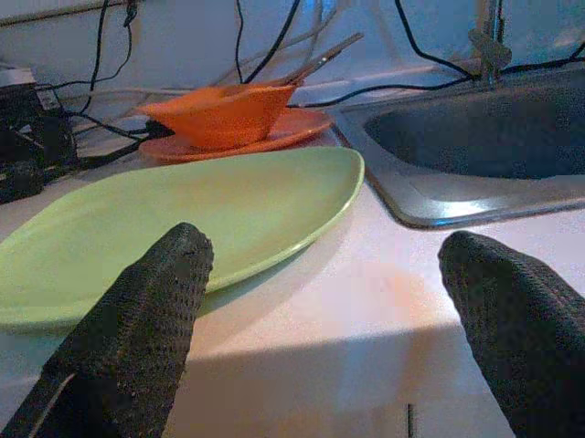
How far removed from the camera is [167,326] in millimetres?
72

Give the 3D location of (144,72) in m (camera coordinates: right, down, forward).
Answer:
(-0.238, -0.232, 0.575)

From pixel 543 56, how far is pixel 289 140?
50.3cm

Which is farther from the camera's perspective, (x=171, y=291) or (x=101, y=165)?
(x=101, y=165)

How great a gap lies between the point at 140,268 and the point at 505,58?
23.57 inches

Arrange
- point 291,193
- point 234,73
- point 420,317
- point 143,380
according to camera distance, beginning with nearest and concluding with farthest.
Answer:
1. point 143,380
2. point 420,317
3. point 291,193
4. point 234,73

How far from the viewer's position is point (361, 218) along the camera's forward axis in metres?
0.217

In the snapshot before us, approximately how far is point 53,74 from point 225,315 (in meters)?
0.618

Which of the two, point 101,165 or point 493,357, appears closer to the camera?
point 493,357

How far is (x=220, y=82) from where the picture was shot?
0.576m

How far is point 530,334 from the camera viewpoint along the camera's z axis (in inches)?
2.49

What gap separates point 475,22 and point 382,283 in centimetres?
56.9

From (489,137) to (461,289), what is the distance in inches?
20.88

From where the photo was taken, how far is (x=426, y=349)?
138mm

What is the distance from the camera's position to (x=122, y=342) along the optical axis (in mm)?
59

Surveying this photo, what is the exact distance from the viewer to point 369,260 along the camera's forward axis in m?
0.178

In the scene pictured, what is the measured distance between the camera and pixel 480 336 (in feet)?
0.261

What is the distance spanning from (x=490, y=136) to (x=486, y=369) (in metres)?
0.546

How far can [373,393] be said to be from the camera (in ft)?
0.482

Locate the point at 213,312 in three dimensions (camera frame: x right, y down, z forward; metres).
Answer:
(-0.036, 0.040, 0.158)

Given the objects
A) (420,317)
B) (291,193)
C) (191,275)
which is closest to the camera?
(191,275)

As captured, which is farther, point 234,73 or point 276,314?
point 234,73

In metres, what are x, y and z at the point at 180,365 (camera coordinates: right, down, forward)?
(-0.025, 0.032, 0.079)
